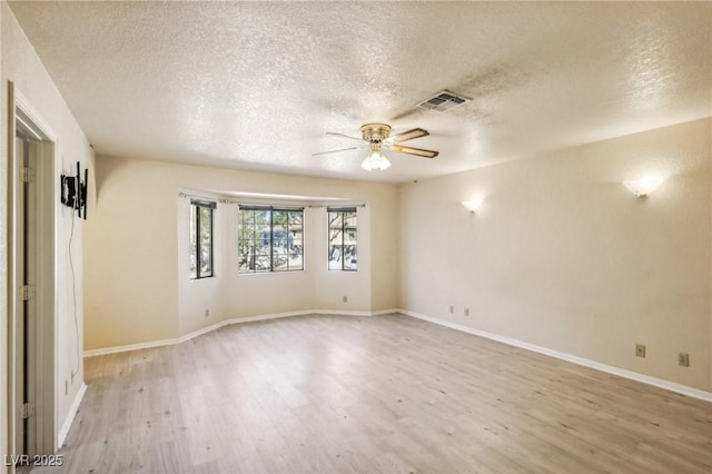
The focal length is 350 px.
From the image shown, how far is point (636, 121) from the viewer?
3279 millimetres

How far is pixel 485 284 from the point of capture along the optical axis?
524 centimetres

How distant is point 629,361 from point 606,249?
1171mm

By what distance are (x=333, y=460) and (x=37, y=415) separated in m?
1.96

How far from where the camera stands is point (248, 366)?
402cm

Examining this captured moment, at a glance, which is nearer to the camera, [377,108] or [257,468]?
[257,468]

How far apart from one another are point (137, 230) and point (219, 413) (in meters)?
2.90

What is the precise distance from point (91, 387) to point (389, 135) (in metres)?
3.81

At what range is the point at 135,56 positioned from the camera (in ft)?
6.82

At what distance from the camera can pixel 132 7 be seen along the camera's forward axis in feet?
5.39

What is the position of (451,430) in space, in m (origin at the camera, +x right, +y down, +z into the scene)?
(0.72, 1.46, 2.68)

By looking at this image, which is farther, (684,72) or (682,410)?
(682,410)

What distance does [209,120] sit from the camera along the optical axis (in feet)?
10.4

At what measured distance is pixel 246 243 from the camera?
247 inches

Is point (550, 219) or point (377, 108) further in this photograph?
point (550, 219)

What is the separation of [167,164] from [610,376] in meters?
5.93

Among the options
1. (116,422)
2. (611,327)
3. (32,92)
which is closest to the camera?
(32,92)

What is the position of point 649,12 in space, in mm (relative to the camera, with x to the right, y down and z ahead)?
(1418, -1084, 1709)

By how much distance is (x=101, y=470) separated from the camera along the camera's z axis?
2.22 m

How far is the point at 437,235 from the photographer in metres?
6.07

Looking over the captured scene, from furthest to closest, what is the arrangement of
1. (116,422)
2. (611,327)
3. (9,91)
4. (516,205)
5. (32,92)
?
(516,205), (611,327), (116,422), (32,92), (9,91)

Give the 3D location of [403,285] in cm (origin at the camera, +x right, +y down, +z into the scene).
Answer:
(92, 94, 686)

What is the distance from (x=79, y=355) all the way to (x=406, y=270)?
16.4ft
